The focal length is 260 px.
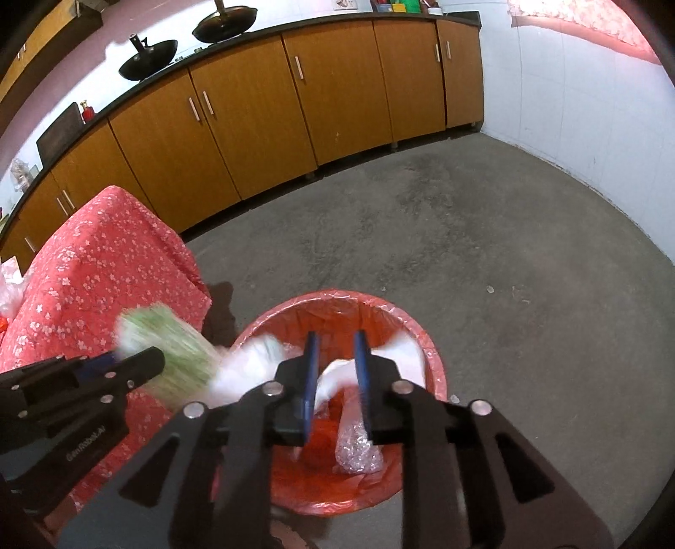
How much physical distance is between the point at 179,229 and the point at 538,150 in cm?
195.5

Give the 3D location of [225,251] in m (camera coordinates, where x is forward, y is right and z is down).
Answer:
(0.978, -0.446, -0.099)

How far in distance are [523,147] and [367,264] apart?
1.311m

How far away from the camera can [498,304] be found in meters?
0.571

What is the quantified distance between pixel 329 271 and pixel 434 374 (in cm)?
55.5

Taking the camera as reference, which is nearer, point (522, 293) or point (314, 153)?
point (522, 293)

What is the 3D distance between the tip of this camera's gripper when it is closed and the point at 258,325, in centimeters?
24.3

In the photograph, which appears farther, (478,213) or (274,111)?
(274,111)

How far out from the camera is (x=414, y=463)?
49 millimetres

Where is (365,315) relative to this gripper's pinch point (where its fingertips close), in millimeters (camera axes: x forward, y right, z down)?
(219, 39, 18)

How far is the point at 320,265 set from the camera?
0.806 meters

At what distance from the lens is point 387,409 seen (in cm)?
7.4

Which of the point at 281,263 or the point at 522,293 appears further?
the point at 281,263

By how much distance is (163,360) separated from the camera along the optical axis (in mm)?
133

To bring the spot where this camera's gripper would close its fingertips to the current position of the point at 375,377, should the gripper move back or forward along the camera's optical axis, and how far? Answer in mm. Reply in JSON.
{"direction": "back", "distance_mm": 40}

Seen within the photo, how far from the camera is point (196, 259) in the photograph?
99.8cm

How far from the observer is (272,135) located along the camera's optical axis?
3.136ft

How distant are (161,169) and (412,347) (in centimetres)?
110.4

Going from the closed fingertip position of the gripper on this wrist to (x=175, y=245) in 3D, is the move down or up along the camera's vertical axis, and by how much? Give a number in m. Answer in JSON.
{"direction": "up", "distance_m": 0.111}

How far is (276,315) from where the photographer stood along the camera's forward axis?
1.158 ft

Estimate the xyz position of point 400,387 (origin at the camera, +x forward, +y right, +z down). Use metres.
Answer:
(0.081, 0.022, 0.038)

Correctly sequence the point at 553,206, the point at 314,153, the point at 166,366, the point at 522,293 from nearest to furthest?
1. the point at 166,366
2. the point at 522,293
3. the point at 553,206
4. the point at 314,153

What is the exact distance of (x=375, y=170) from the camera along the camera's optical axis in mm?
1165

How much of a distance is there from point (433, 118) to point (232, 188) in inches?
43.83

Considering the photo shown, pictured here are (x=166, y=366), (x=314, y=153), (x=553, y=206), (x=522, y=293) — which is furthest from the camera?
(x=314, y=153)

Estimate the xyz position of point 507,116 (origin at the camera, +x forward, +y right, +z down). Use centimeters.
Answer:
(108.5, 103.6, -95.9)

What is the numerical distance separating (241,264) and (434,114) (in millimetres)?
1247
